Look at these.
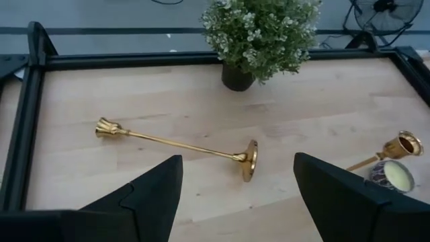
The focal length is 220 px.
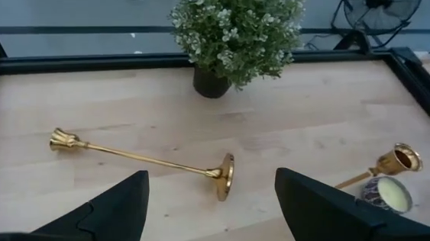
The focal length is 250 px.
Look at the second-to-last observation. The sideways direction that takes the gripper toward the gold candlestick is left.
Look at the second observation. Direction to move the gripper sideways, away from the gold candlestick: right.
